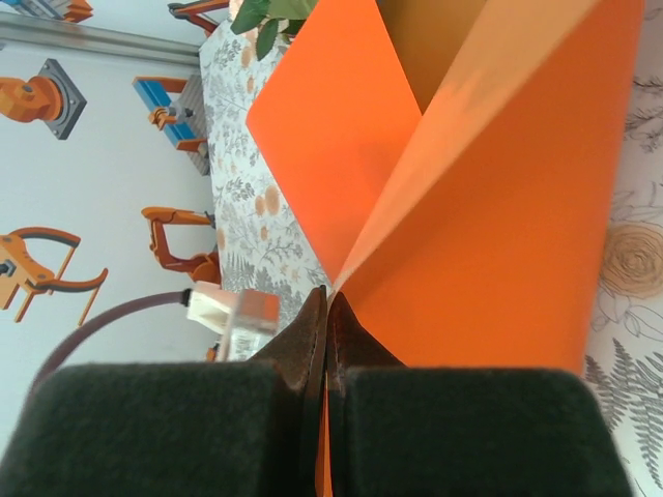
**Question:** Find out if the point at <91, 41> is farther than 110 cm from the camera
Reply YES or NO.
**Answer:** NO

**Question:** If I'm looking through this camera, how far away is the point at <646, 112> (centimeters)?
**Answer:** 20.0 cm

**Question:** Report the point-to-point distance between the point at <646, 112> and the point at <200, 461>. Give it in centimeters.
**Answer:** 25.1 cm

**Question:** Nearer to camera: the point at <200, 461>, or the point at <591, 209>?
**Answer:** the point at <200, 461>

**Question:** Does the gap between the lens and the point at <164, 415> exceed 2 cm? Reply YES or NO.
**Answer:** YES

